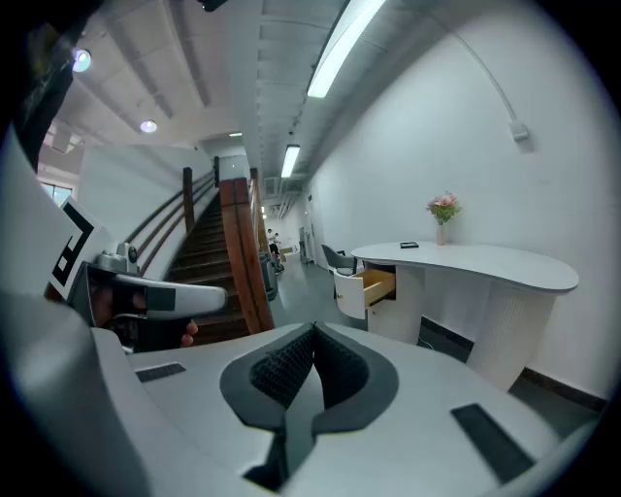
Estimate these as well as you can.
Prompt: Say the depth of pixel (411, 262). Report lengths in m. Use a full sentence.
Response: Pixel (411, 262) sits 0.60 m from the camera.

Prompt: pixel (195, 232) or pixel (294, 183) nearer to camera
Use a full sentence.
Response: Looking at pixel (195, 232) and pixel (294, 183), the camera sits closer to pixel (195, 232).

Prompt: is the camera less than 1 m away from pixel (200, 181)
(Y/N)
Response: N

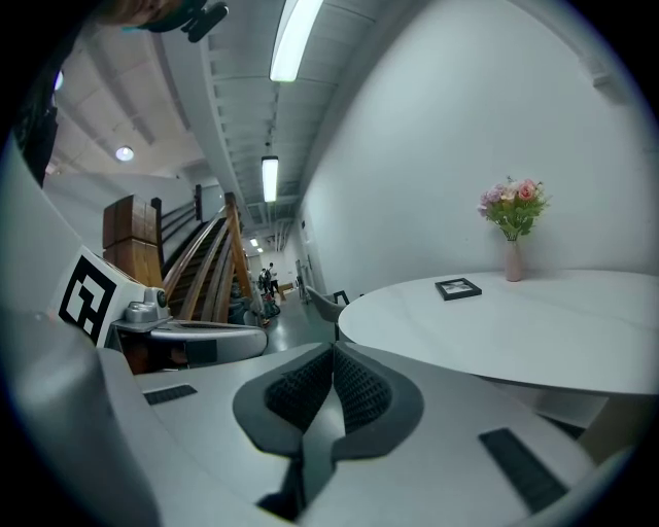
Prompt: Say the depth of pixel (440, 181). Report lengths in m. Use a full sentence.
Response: Pixel (440, 181) sits 0.61 m from the camera.

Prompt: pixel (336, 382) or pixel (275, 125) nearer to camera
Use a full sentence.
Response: Looking at pixel (336, 382) and pixel (275, 125), the camera sits closer to pixel (336, 382).

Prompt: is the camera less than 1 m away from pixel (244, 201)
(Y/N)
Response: N

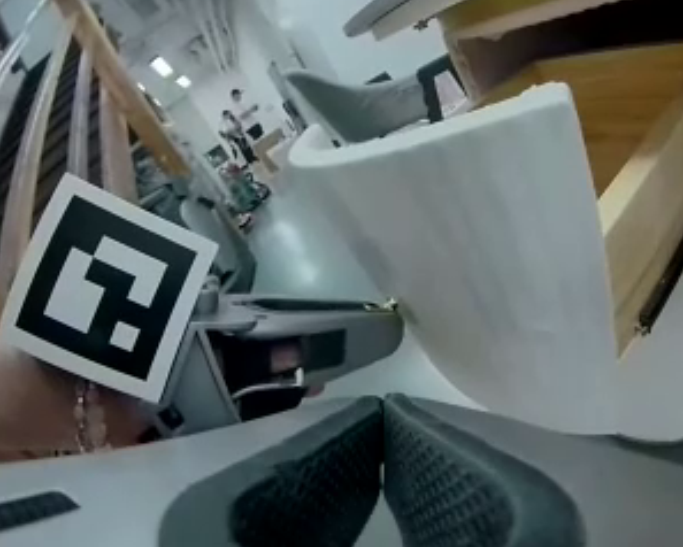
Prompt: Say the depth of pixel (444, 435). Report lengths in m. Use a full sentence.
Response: Pixel (444, 435) sits 0.08 m from the camera.

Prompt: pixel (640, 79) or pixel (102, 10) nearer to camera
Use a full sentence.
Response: Looking at pixel (640, 79) and pixel (102, 10), the camera sits closer to pixel (640, 79).

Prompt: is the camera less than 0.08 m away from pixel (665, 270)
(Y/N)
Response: N

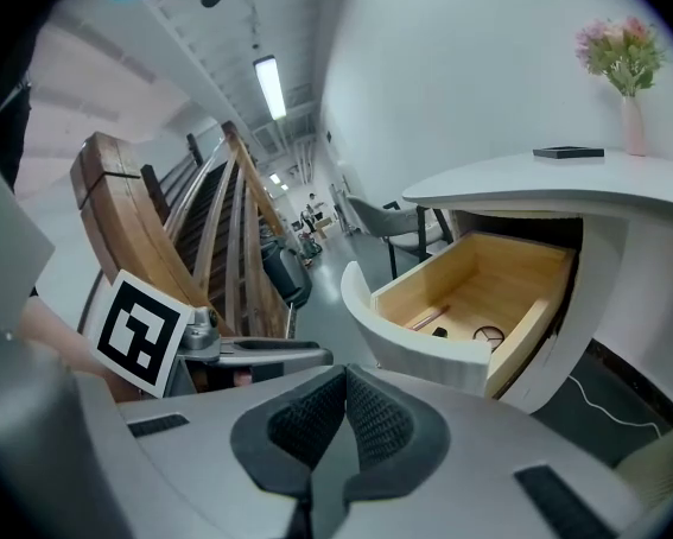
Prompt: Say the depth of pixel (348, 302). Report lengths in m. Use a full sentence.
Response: Pixel (348, 302) sits 0.21 m from the camera.

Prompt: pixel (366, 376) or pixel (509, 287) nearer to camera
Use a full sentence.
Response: Looking at pixel (366, 376) and pixel (509, 287), the camera sits closer to pixel (366, 376).

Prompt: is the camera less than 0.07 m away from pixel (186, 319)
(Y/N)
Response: N

